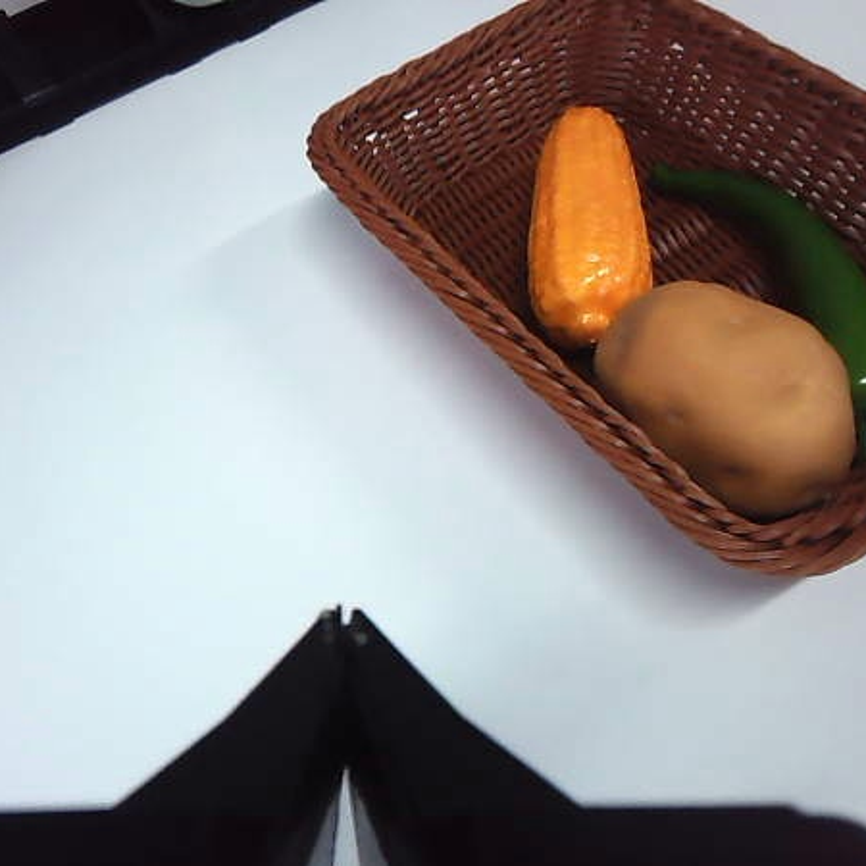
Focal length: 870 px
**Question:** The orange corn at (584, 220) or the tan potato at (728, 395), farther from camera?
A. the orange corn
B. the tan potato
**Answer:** A

